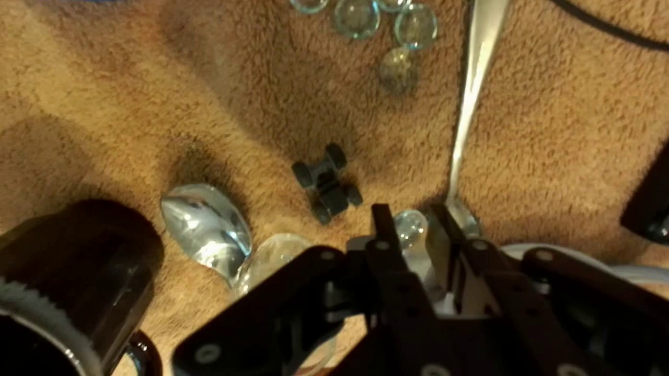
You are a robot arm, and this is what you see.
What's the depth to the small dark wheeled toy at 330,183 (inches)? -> 7.6 in
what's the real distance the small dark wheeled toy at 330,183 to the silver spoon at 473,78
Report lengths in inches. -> 3.3 in
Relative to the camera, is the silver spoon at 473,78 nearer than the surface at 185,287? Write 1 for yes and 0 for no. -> 1
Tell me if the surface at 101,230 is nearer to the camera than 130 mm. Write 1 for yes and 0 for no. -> 0
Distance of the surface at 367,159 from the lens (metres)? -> 0.196 m
